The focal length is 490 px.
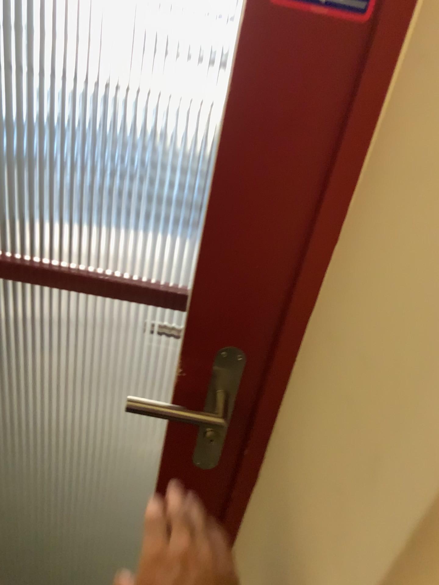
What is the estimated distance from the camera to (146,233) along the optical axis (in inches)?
58.2

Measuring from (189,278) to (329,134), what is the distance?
0.83 metres

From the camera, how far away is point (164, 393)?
209cm

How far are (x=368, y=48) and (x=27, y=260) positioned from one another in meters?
0.49

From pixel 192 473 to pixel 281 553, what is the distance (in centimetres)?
27

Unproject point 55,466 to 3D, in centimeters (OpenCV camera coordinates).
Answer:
(-57, 60, 167)

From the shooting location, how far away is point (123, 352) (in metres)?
2.23

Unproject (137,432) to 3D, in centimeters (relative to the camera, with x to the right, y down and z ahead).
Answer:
(-32, 54, 185)

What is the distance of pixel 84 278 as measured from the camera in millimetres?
656

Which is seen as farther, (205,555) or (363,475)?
(205,555)

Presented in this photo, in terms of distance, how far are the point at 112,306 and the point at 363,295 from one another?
226 centimetres

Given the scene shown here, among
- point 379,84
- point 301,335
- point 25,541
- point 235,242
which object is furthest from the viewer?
point 25,541

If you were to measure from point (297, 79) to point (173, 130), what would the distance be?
0.86 m

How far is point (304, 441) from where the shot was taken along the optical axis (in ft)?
1.63

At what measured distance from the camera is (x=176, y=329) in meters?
2.06

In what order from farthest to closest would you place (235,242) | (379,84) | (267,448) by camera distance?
(267,448) > (235,242) > (379,84)

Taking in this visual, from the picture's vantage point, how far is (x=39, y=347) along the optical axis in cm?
215

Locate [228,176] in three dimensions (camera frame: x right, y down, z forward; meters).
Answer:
(0.01, -0.12, 0.51)

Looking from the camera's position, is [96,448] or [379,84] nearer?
[379,84]

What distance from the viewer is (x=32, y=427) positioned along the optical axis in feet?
5.88

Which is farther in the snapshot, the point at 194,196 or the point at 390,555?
the point at 194,196

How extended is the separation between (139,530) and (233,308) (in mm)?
1227

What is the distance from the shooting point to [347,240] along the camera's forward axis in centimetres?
48
